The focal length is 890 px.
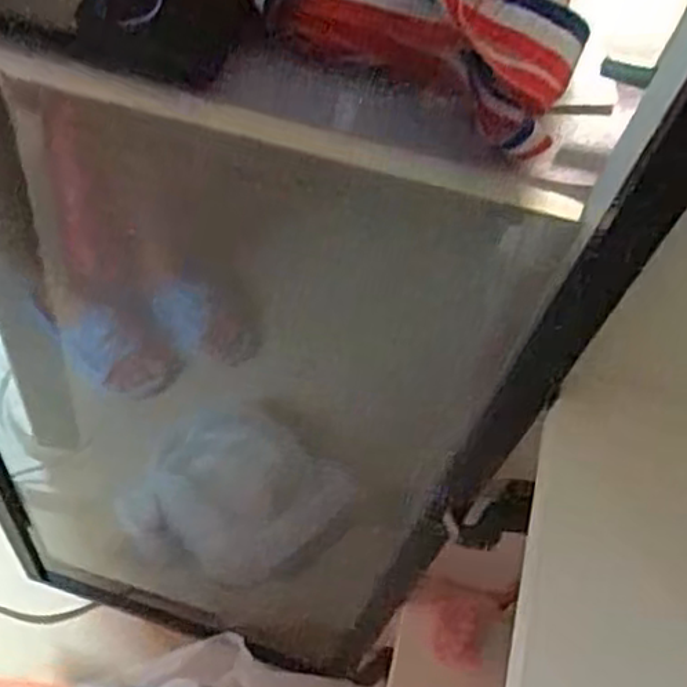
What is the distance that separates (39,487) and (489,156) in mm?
855

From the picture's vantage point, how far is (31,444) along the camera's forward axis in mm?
1070

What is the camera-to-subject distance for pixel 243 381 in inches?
42.70

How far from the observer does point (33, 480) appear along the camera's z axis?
107.7 centimetres

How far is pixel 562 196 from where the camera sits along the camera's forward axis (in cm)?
38.7

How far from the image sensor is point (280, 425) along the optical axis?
1092 mm

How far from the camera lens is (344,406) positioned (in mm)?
1059

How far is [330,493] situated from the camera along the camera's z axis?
3.584 feet

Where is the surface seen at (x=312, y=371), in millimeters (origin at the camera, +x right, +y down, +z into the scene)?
(-37, 35, 1051)

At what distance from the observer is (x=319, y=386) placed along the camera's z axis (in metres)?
1.058

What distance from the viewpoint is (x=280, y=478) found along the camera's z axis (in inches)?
43.52

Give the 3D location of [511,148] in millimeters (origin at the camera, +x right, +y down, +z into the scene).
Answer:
(68, -79, 387)

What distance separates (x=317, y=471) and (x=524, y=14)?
775 millimetres

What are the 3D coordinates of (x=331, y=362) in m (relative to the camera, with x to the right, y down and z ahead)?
(-0.015, 0.024, 1.037)
